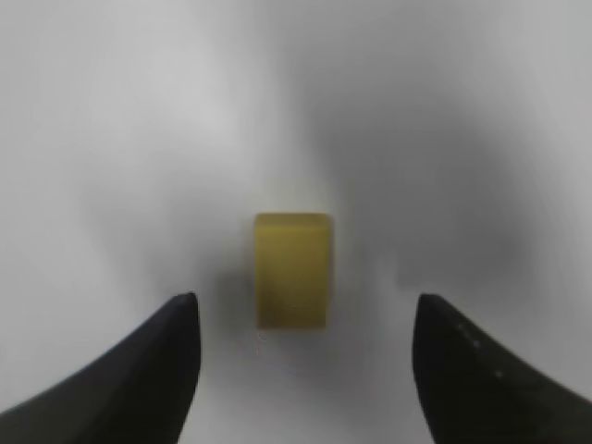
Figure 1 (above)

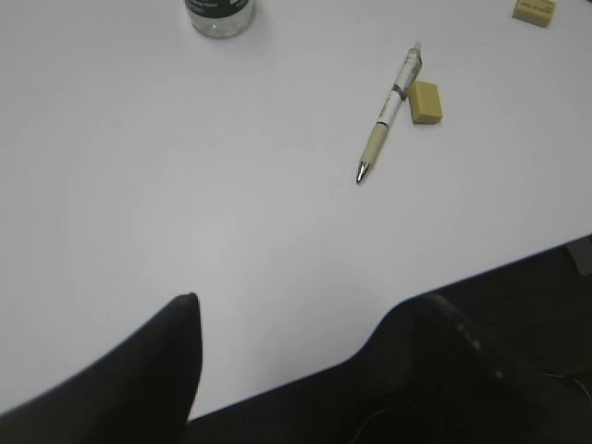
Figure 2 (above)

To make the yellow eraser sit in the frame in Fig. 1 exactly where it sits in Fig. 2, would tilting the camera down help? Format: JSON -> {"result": "yes"}
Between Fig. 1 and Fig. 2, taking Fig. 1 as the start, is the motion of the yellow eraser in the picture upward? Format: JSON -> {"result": "yes"}
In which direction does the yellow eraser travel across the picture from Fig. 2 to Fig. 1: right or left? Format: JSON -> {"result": "left"}
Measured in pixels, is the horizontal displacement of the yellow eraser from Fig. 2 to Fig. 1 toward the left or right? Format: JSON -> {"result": "left"}
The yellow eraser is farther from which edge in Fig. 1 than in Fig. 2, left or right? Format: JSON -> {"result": "right"}
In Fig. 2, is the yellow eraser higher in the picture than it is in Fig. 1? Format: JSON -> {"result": "yes"}
